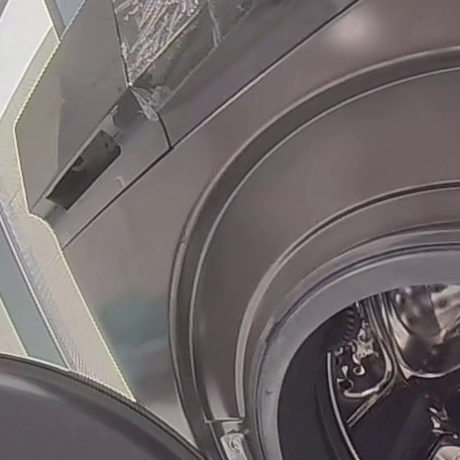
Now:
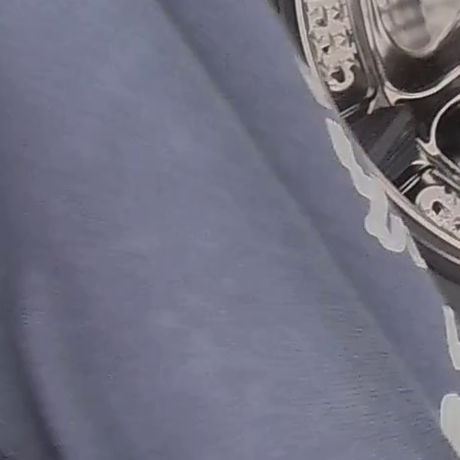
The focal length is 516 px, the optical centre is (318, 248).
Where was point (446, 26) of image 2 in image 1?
[455, 322]
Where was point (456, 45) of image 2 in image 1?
out of view
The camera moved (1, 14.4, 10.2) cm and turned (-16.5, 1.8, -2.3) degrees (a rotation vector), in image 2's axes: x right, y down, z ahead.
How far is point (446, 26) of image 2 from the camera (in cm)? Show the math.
Match in image 1: (455, 322)
Lens distortion: too large to triangulate
Depth ≈ 47.2 cm
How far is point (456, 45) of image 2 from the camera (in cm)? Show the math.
Match in image 1: out of view, so can't triangulate
Depth ≈ 47.4 cm
